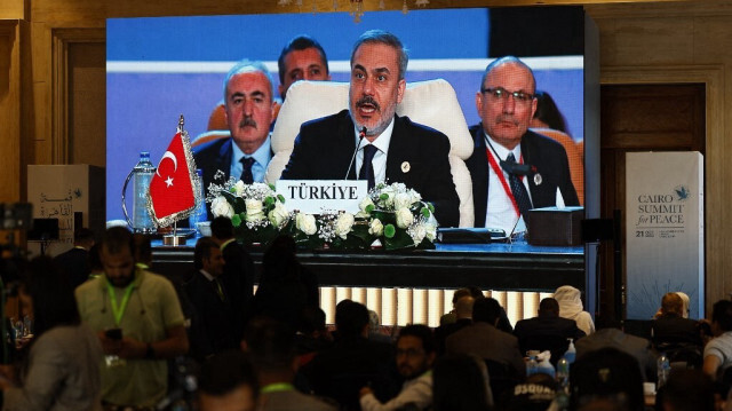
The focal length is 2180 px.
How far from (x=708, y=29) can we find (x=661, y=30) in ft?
1.61

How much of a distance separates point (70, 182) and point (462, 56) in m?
4.48

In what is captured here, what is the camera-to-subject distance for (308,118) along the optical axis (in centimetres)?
2067

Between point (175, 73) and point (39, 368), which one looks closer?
point (39, 368)

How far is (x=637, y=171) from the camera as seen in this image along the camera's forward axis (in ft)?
67.3

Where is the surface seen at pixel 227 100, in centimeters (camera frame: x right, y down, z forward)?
(-134, -102, 2107)

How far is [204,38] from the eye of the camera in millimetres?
21017

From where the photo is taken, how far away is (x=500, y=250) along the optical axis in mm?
19034

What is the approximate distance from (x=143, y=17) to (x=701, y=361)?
965cm

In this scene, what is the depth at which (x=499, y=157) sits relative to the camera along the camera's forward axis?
2000cm

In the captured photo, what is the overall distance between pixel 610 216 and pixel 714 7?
300cm

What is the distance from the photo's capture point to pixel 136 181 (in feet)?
69.1

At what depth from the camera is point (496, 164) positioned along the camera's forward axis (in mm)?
20004

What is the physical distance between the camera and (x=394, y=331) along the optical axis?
16.9 meters

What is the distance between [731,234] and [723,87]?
1.47m

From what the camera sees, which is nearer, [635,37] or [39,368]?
[39,368]

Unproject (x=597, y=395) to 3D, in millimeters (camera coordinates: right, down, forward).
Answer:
(747, 612, 7027)

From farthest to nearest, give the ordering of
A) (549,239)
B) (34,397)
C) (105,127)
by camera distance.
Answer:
1. (105,127)
2. (549,239)
3. (34,397)

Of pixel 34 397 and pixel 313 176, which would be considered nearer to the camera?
pixel 34 397

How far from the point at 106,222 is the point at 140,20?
199cm

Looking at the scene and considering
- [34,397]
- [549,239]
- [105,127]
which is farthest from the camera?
[105,127]

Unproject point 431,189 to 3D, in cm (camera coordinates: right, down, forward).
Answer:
(61, -15, 2009)

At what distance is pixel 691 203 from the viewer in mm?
20398
